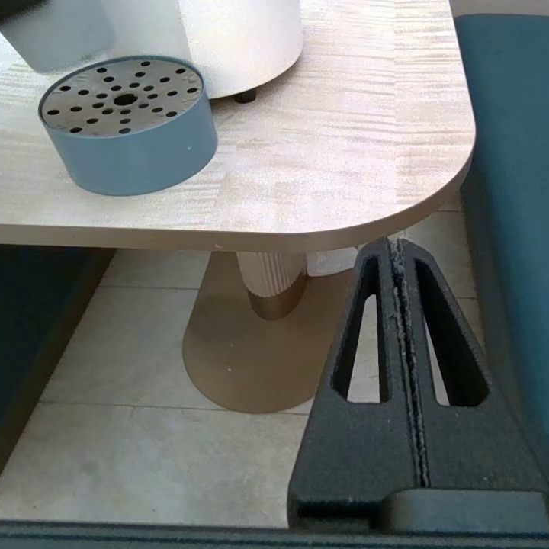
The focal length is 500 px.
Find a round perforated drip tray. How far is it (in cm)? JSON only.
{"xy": [120, 97], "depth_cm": 36.9}
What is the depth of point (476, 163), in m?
0.934
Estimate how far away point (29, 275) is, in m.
0.964
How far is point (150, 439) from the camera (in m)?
1.002
